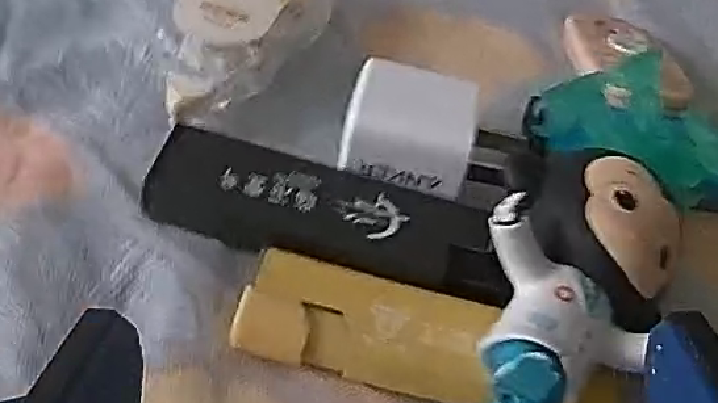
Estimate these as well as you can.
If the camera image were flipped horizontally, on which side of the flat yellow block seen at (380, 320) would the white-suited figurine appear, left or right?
Left.
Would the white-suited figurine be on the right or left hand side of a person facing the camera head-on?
Left.
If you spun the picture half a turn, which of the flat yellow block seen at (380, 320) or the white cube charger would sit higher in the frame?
The flat yellow block.
